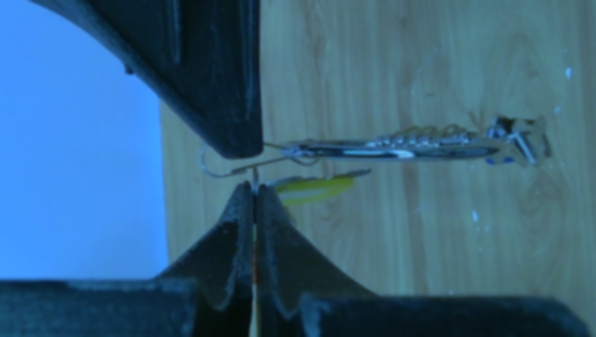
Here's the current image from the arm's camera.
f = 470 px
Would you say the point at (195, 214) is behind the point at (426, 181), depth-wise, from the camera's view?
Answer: Yes.
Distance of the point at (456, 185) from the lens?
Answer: 39 centimetres.
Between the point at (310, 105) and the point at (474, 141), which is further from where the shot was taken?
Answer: The point at (310, 105).
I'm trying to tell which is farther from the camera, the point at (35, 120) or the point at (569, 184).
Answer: The point at (35, 120).
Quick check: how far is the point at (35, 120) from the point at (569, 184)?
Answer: 62 centimetres.
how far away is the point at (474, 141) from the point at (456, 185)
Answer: 4 centimetres.
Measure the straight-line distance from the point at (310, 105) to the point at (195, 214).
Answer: 27 centimetres.
